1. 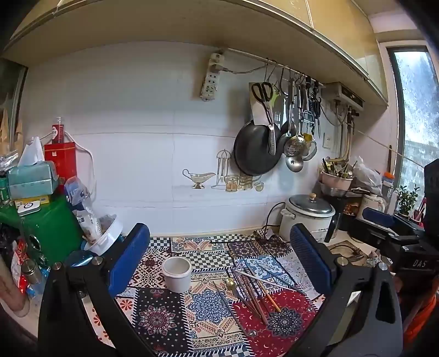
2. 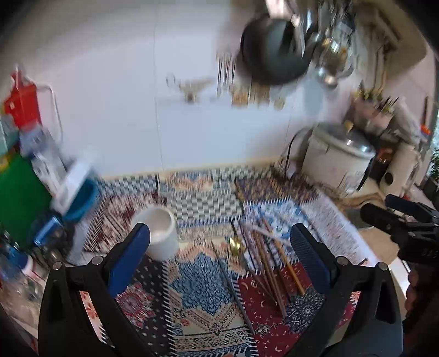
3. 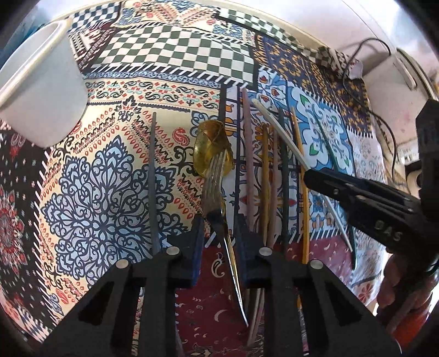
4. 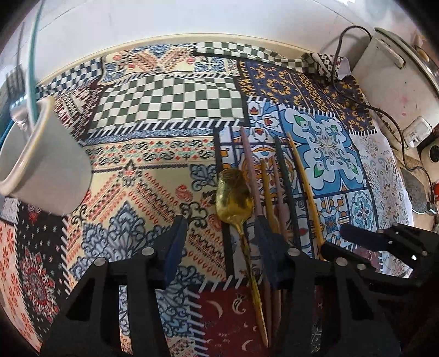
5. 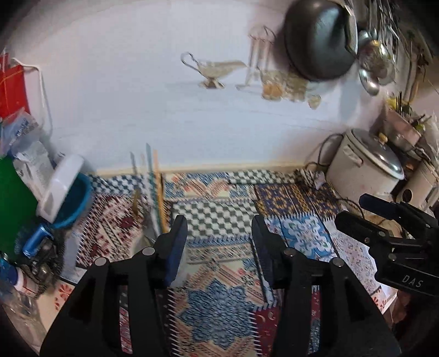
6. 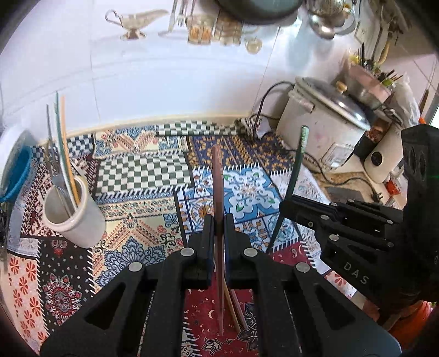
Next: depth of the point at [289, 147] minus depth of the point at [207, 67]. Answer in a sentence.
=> The offset in depth of the point at [289, 147] relative to the point at [207, 67] is 0.086 m.
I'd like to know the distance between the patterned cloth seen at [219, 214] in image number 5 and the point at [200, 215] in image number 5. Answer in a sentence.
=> The segment joining the patterned cloth seen at [219, 214] in image number 5 and the point at [200, 215] in image number 5 has a length of 0.047 m.
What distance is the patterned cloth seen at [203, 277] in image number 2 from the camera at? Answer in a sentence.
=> The distance from the camera to the patterned cloth seen at [203, 277] in image number 2 is 0.299 m.
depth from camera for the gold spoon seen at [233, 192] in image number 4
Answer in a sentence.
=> Judging by eye, the gold spoon seen at [233, 192] in image number 4 is 0.135 m from the camera.
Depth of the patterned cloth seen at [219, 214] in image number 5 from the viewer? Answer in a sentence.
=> The camera is separated from the patterned cloth seen at [219, 214] in image number 5 by 0.391 m.
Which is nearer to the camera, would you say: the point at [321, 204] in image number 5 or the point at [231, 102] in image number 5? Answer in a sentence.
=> Of the point at [321, 204] in image number 5 and the point at [231, 102] in image number 5, nearest the camera position is the point at [231, 102] in image number 5.
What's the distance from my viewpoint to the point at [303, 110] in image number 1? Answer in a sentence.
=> The distance from the camera to the point at [303, 110] in image number 1 comes out to 0.620 m.
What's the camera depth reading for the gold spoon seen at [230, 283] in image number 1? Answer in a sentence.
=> The gold spoon seen at [230, 283] in image number 1 appears at a camera distance of 0.480 m.
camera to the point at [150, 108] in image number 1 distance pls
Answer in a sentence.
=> Looking through the camera, the point at [150, 108] in image number 1 is about 0.546 m away.
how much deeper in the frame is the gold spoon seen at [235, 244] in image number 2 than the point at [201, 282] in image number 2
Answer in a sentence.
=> The difference in camera distance, the gold spoon seen at [235, 244] in image number 2 minus the point at [201, 282] in image number 2, is 0.076 m.
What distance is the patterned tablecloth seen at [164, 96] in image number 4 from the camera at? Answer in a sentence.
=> The distance from the camera to the patterned tablecloth seen at [164, 96] in image number 4 comes out to 0.196 m.
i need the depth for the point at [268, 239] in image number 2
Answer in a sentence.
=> The photo places the point at [268, 239] in image number 2 at a depth of 0.382 m.
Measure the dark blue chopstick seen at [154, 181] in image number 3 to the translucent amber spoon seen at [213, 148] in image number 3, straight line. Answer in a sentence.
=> Measured point to point, the dark blue chopstick seen at [154, 181] in image number 3 and the translucent amber spoon seen at [213, 148] in image number 3 are 0.052 m apart.
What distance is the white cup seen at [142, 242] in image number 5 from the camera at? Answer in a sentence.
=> The distance from the camera to the white cup seen at [142, 242] in image number 5 is 0.231 m.
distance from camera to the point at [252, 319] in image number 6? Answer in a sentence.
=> The point at [252, 319] in image number 6 is at a depth of 0.189 m.
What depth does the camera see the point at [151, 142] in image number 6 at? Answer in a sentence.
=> The depth of the point at [151, 142] in image number 6 is 0.381 m.
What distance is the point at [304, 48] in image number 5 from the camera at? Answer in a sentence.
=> The range from the camera to the point at [304, 48] in image number 5 is 0.225 m.
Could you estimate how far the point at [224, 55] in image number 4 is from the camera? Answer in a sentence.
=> Looking through the camera, the point at [224, 55] in image number 4 is about 0.238 m away.
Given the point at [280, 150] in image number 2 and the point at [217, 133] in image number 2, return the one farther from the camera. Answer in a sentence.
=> Comparing the point at [280, 150] in image number 2 with the point at [217, 133] in image number 2, the object at greater depth is the point at [280, 150] in image number 2.
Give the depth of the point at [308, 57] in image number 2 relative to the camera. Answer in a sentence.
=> The camera sees the point at [308, 57] in image number 2 at a depth of 0.344 m.
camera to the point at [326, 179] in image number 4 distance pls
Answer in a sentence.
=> From the lens, the point at [326, 179] in image number 4 is about 0.170 m away.
